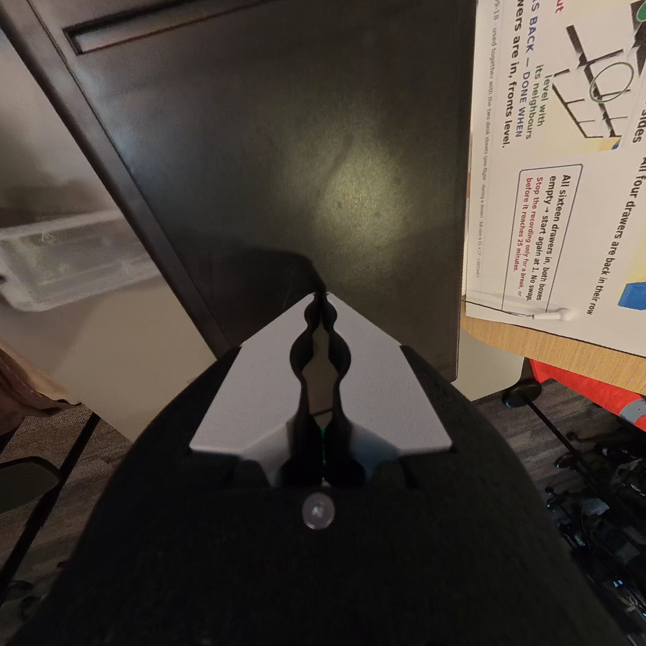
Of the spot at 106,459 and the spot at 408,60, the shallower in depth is the spot at 408,60.
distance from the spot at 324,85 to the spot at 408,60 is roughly 35 mm
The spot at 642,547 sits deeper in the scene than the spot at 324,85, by 2054 mm.
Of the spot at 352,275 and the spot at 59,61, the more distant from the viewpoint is the spot at 352,275.
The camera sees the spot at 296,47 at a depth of 98 mm.
